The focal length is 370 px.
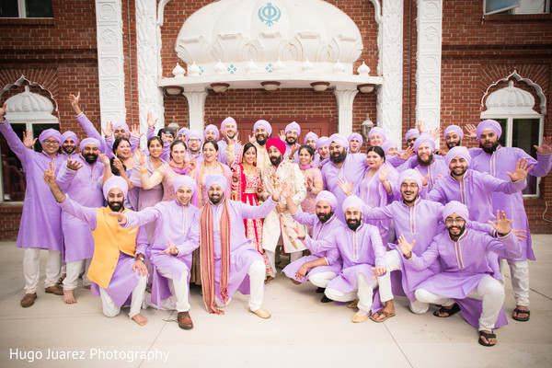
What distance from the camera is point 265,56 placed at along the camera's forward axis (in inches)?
296

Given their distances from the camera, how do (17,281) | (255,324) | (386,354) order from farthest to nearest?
(17,281), (255,324), (386,354)

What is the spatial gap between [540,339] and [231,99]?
6.61 m

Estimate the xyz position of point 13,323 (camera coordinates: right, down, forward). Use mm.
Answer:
(-2800, 1486, 3895)

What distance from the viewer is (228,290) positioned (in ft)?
13.4

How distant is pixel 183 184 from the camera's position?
160 inches

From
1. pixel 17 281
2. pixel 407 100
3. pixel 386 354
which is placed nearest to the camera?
pixel 386 354

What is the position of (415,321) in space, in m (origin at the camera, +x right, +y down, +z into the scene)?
(1.45, 1.43, 3.79)

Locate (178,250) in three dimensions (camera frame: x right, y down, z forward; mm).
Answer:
(-1036, 712, 3900)

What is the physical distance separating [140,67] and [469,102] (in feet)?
22.8

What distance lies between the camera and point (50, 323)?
3.86m

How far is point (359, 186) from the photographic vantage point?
192 inches

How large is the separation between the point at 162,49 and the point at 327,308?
6488 mm

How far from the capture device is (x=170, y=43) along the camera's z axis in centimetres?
789

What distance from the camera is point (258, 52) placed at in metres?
7.48

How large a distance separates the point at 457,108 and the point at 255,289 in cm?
608

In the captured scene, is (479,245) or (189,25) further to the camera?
(189,25)

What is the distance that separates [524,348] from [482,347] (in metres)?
0.36

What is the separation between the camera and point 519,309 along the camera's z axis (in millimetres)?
3867

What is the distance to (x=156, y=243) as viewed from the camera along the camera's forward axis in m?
4.04

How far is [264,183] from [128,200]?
1797mm

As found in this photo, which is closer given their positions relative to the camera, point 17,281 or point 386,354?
point 386,354

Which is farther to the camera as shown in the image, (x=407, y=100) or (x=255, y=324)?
(x=407, y=100)
